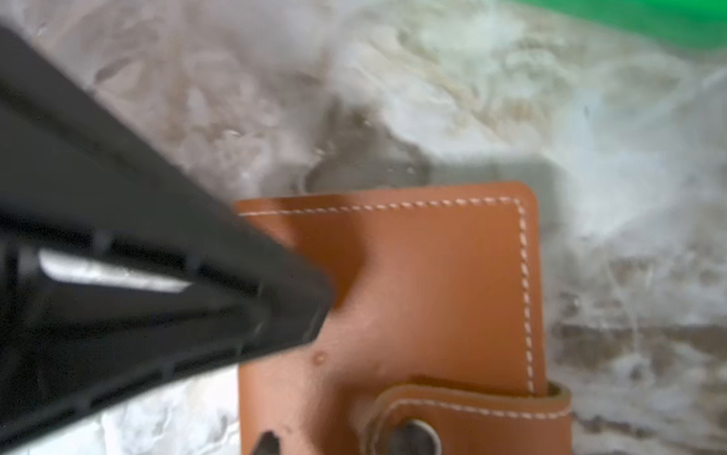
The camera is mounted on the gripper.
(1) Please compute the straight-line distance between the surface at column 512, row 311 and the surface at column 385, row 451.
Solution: ~3.9 centimeters.
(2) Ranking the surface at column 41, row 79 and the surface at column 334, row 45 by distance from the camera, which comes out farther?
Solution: The surface at column 334, row 45.
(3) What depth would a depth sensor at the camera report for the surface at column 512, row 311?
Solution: ~9.7 centimeters.
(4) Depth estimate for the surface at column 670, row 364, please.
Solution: ~10.5 centimeters.
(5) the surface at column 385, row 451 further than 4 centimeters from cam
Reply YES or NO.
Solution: YES.
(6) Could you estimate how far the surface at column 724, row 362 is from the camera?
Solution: ~10.2 centimeters.
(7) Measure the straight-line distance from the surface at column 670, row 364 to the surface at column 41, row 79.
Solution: ~13.7 centimeters.
